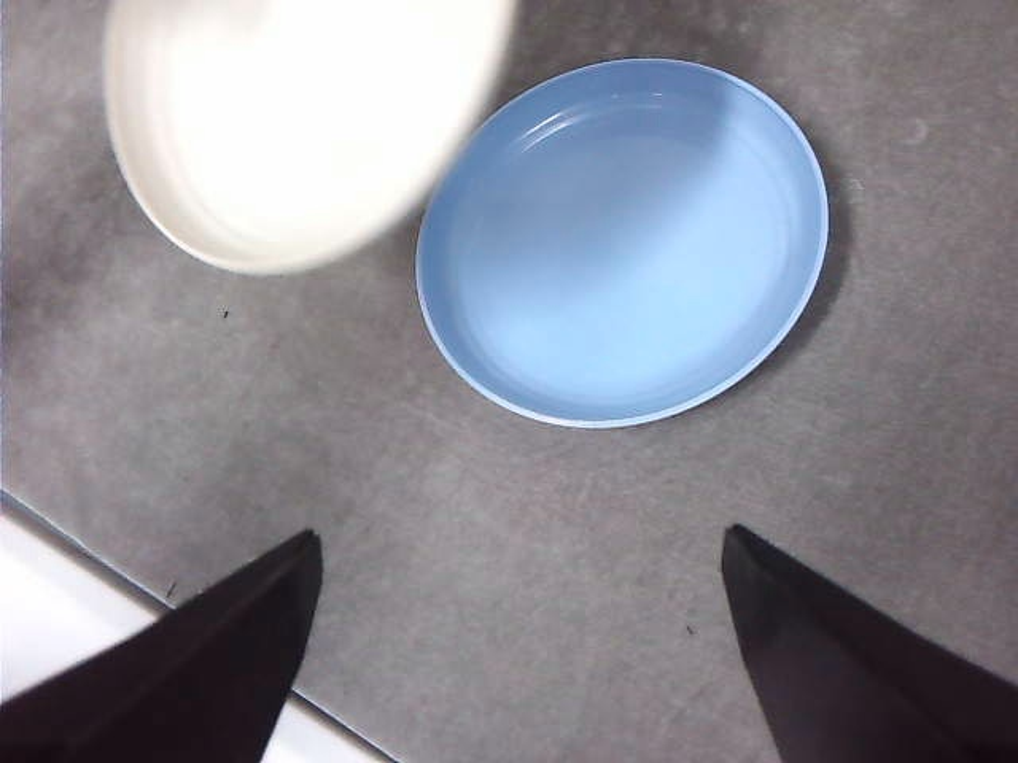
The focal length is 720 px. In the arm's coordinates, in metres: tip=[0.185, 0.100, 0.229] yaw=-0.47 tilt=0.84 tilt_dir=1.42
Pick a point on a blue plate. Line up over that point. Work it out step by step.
Blue plate: pixel (624, 239)
Spot straight below the gripper: (680, 637)
Gap right in the picture ≈ -0.011 m
Gap up in the picture ≈ 0.193 m
Picture right, in the arm's axes = (cos(yaw), sin(yaw)) = (cos(-0.47), sin(-0.47)) = (0.892, -0.453)
Picture up, in the arm's axes = (-sin(yaw), cos(yaw)) = (0.453, 0.892)
Move = gap right × picture right + gap up × picture up = -0.011 × (0.892, -0.453) + 0.193 × (0.453, 0.892) = (0.078, 0.177) m
Goal = tip + move = (0.185, 0.100) + (0.078, 0.177) = (0.263, 0.277) m
Length of the move = √(0.078² + 0.177²) = 0.193 m
Lined up to begin with (within 0.02 m)? 0.193 ≥ 0.02, so no
